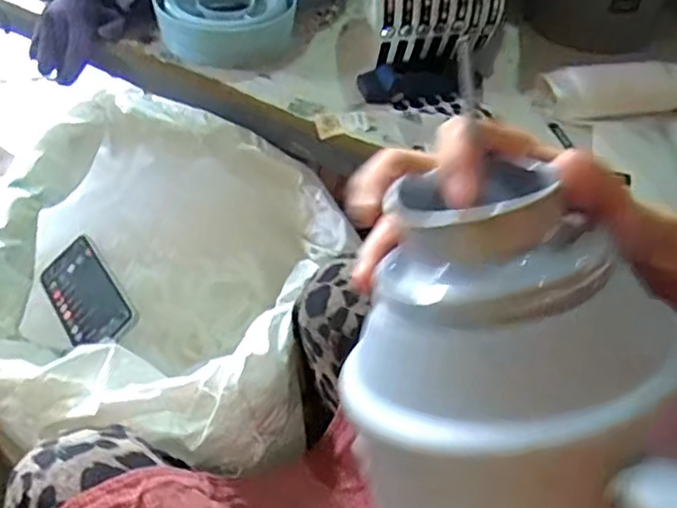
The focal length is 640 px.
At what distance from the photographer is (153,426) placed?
515 millimetres

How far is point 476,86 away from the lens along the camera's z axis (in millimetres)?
685

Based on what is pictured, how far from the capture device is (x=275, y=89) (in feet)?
2.189

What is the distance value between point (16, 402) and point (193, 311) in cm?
21.3

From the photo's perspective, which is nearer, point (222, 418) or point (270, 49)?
point (222, 418)

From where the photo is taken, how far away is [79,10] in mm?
702

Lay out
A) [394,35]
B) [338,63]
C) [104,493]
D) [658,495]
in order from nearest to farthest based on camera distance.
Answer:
[658,495], [104,493], [394,35], [338,63]

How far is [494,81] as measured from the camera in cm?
69.8

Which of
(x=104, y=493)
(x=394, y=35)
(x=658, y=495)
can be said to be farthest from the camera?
(x=394, y=35)

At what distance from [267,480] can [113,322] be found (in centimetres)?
22.1

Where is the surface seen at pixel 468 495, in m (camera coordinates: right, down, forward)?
(0.055, 0.102, 0.272)

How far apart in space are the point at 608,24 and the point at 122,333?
2.088ft

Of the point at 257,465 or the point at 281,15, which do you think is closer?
the point at 257,465

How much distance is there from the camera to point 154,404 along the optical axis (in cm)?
52.2

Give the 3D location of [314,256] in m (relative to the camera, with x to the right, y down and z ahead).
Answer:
(-0.025, 0.002, 0.666)

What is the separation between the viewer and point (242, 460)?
54.0 cm

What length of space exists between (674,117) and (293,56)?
1.349 feet

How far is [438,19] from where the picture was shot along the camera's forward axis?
2.139ft

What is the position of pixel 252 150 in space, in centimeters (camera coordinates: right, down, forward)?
(-9.1, -11.0, 67.1)

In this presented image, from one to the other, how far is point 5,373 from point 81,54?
394 mm

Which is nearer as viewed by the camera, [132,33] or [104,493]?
[104,493]

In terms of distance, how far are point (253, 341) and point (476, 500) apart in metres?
0.329

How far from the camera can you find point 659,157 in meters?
0.614
